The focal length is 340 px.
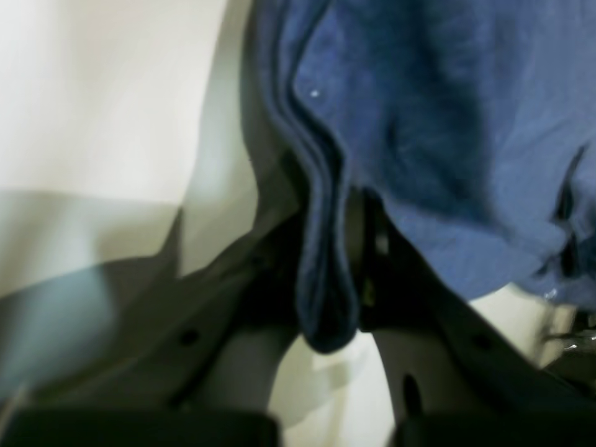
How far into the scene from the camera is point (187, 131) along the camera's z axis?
0.098 meters

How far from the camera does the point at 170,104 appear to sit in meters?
0.094

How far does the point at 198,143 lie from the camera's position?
10.0cm

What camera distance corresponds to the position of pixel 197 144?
0.328 ft

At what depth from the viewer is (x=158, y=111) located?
3.64 inches

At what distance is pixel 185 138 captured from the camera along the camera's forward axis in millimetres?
98
